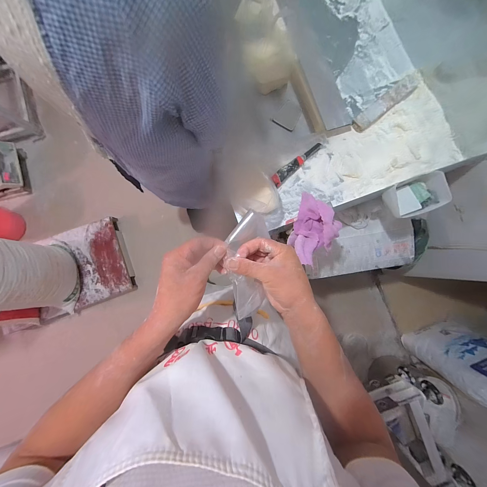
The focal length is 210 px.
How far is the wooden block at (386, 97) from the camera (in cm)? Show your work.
Endpoints: (352, 128), (419, 75)
Real span: about 30.1 cm
Apparent span = sqrt((419 - 352)^2 + (128 - 75)^2) = 85 px
Depth = focal length * real span / apparent span = 210 * 30.1 / 85 = 74.4 cm
